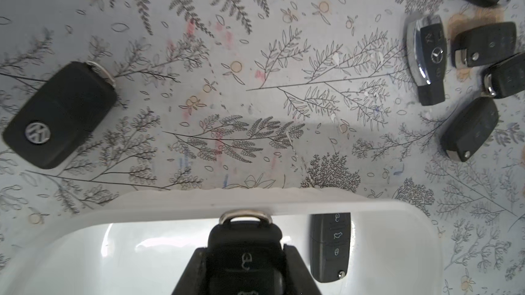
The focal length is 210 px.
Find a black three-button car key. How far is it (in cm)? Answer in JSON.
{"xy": [331, 225], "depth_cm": 16.9}
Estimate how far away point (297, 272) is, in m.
0.075
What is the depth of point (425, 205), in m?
0.214
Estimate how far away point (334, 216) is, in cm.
16.9
